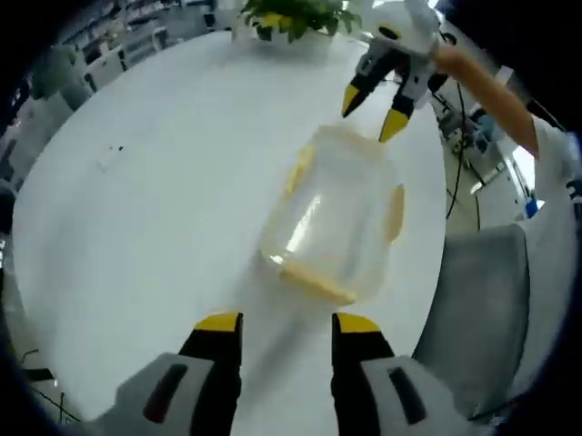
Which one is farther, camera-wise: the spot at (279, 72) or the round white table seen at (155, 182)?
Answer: the spot at (279, 72)
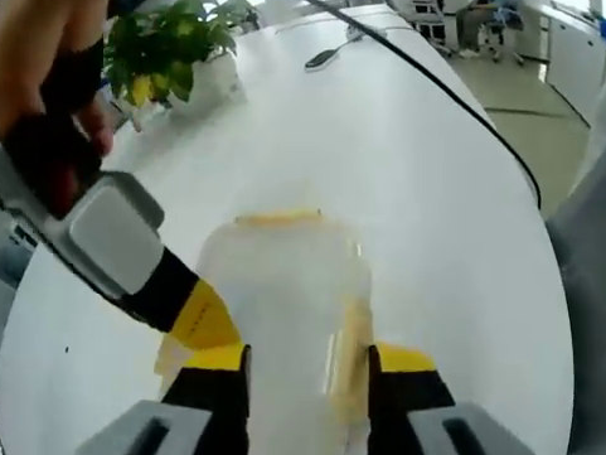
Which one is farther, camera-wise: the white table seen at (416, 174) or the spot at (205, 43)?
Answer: the spot at (205, 43)
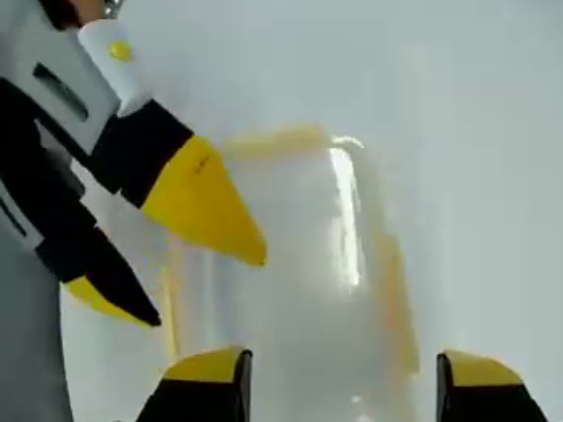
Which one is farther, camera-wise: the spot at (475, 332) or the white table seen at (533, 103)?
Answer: the white table seen at (533, 103)
